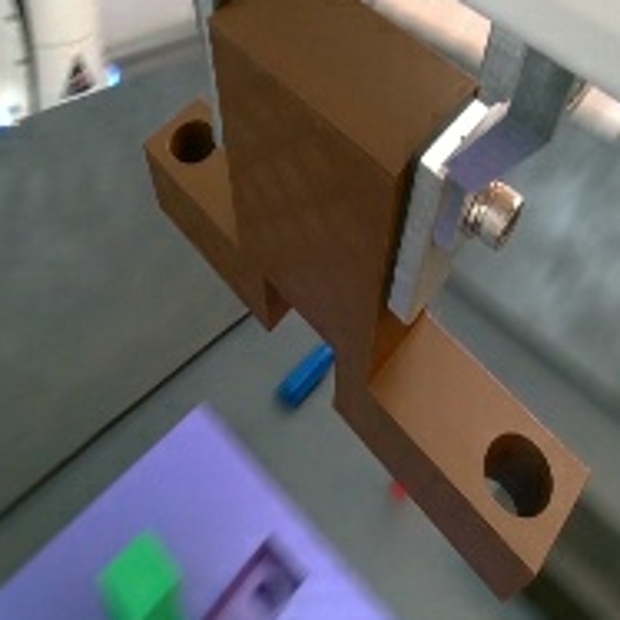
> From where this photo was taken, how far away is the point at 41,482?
413 mm.
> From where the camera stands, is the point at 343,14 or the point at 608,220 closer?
The point at 343,14.
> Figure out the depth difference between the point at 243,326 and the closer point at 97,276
106 mm.
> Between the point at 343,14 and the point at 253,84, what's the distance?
26 mm.
